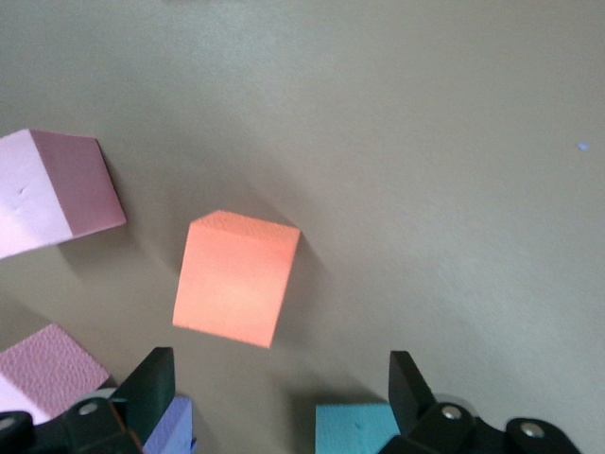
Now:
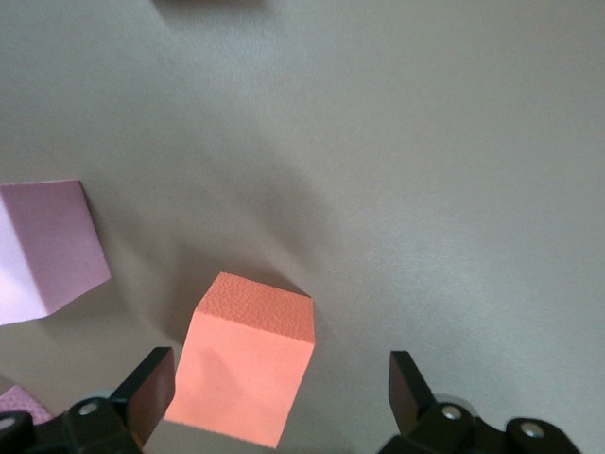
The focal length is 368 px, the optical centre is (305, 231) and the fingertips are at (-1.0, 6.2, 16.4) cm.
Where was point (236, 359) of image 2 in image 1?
[228, 264]
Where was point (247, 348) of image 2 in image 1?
[236, 253]
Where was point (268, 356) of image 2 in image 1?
[255, 259]
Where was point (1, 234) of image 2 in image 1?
[33, 167]
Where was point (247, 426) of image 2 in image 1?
[242, 326]
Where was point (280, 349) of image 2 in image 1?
[264, 253]
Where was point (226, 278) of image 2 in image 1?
[222, 213]
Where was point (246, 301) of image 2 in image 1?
[237, 224]
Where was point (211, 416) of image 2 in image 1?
[211, 319]
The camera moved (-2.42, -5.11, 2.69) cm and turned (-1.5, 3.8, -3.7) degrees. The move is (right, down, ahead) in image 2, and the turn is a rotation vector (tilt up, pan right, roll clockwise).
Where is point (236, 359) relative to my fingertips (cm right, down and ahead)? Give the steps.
In image 1: (228, 264)
Lens distortion: small
Corrected for the turn = (228, 264) rotated by (1.5, -3.8, 3.7) degrees = (201, 249)
Parallax in y = 249 - 359 = -110 px
Pixels from centre = 249 - 231 = 18 px
Depth = (focal length * move down - pixels from centre * move ahead) / parallax = (368 * (-5.11) - 18 * 2.69) / (-110) = (-1880.48 - 48.42) / (-110) = -1928.9 / (-110) = 17.5 cm
Right of the camera = (x - centre x) * depth / focal length = (236 - 305) * 17.5 / 368 = -3.3 cm
Down from the camera = (y - centre y) * depth / focal length = (359 - 231) * 17.5 / 368 = 6.1 cm
From the fingertips = (right, down, depth) - fingertips = (-3.3, 6.1, 17.5) - (-1.0, 6.2, 16.4) = (-2.3, -0.1, 1.1) cm
Between the fingers? maybe
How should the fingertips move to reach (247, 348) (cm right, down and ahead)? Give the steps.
In image 1: (236, 253)
Lens distortion: small
Corrected for the turn = (236, 253) rotated by (1.5, -3.8, 3.7) degrees = (209, 238)
Parallax in y = 238 - 348 = -110 px
Pixels from centre = 238 - 231 = 7 px
Depth = (focal length * move down - pixels from centre * move ahead) / parallax = (368 * (-5.11) - 7 * 2.69) / (-110) = (-1880.48 - 18.83) / (-110) = -1899.31 / (-110) = 17.3 cm
Right of the camera = (x - centre x) * depth / focal length = (247 - 305) * 17.3 / 368 = -2.7 cm
Down from the camera = (y - centre y) * depth / focal length = (348 - 231) * 17.3 / 368 = 5.5 cm
From the fingertips = (right, down, depth) - fingertips = (-2.7, 5.5, 17.3) - (-1.0, 6.2, 16.4) = (-1.7, -0.7, 0.9) cm
Between the fingers? maybe
